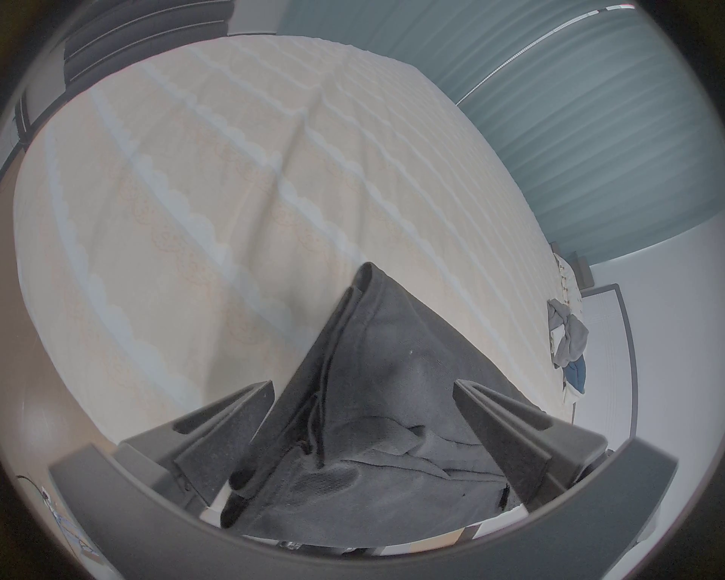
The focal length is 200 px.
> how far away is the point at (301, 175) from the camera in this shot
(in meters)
Approx. 0.149m.
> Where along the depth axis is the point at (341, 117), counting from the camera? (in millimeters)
Approx. 199mm.
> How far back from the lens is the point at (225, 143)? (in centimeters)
Approx. 11.8cm.
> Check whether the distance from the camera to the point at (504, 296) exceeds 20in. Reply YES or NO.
NO.
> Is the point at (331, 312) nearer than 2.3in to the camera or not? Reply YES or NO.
NO.
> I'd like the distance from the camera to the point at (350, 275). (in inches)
Approx. 6.0in.
